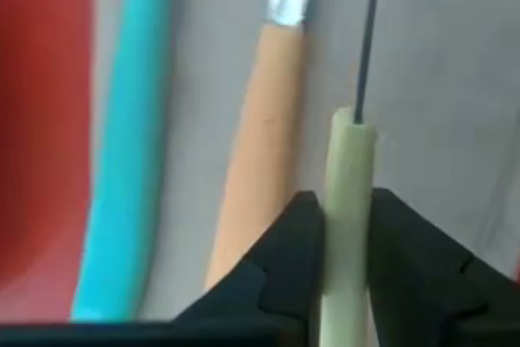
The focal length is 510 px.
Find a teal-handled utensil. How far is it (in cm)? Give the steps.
Location: (119, 248)
Endpoints: (109, 78), (167, 89)
Size in pixels = √((167 - 109)² + (89 - 78)²) = 59 px
True size ≈ 1.7 cm
Depth = focal length × true size / size in pixels = 510 × 1.7 / 59 = 14.7 cm
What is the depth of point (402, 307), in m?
0.080
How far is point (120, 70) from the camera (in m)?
0.136
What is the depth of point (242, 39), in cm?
13.0
